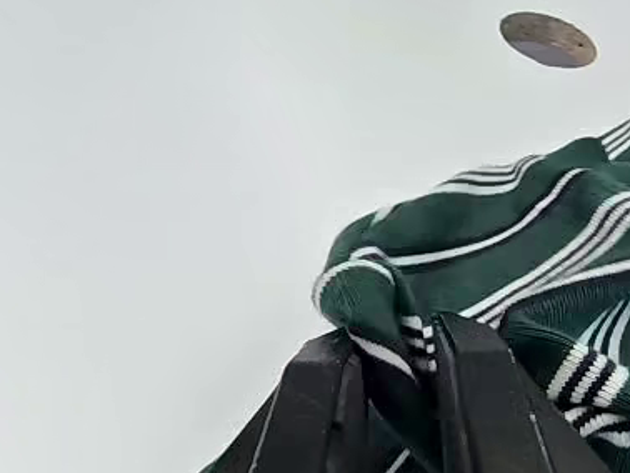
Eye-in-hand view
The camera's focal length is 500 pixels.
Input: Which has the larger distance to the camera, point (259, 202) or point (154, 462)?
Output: Point (259, 202)
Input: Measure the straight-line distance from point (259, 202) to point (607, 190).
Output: 129 mm
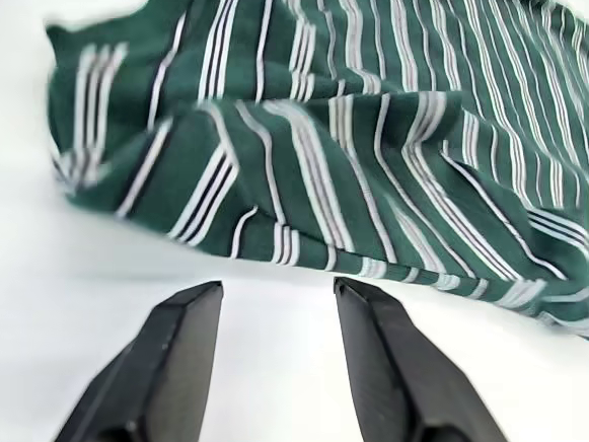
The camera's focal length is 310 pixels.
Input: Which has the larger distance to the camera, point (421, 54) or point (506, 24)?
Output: Point (506, 24)
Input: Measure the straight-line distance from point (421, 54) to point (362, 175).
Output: 141 mm
